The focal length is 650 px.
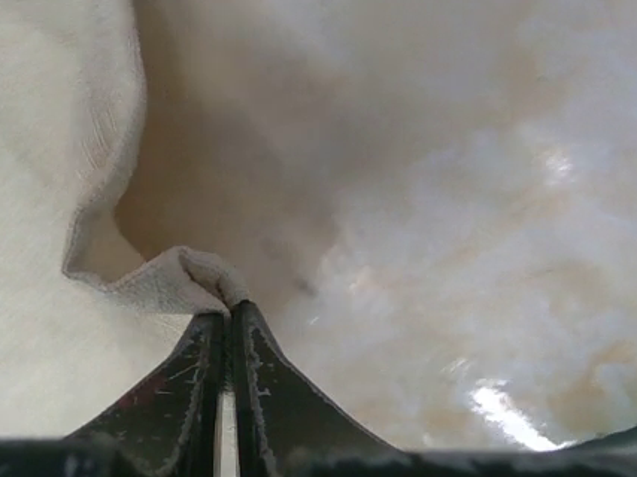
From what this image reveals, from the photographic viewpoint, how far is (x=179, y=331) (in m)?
0.203

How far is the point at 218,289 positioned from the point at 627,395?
0.110 metres

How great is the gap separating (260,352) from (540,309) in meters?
0.089

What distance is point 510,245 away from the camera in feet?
0.520

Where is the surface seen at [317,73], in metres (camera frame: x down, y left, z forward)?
(-0.037, 0.001, 0.145)

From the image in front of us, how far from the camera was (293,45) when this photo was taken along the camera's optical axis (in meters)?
0.142

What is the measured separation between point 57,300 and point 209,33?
0.112m

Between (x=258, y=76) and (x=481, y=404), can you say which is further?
(x=481, y=404)

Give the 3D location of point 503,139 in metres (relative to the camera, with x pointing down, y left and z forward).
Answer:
(-0.022, -0.040, 0.144)

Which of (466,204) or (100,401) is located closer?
(466,204)

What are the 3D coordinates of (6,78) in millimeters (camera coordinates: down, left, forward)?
(-43, 83, 163)

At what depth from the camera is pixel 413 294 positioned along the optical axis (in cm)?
17.3

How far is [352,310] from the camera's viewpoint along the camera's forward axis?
18.1cm

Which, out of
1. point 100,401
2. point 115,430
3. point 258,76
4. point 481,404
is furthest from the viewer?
point 100,401

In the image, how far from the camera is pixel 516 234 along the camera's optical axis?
0.514 feet

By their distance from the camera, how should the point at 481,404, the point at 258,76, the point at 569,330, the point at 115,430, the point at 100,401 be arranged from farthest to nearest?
the point at 100,401 > the point at 481,404 > the point at 569,330 > the point at 258,76 > the point at 115,430

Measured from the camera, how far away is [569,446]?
19.1 centimetres

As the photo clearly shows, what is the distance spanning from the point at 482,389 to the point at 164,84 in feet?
0.393

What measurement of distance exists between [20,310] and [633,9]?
19.8 cm

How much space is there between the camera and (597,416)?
0.598ft

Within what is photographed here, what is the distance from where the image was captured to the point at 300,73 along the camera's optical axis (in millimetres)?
146

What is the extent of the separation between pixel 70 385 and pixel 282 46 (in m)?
0.158

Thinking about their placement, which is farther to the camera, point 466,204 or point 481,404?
point 481,404
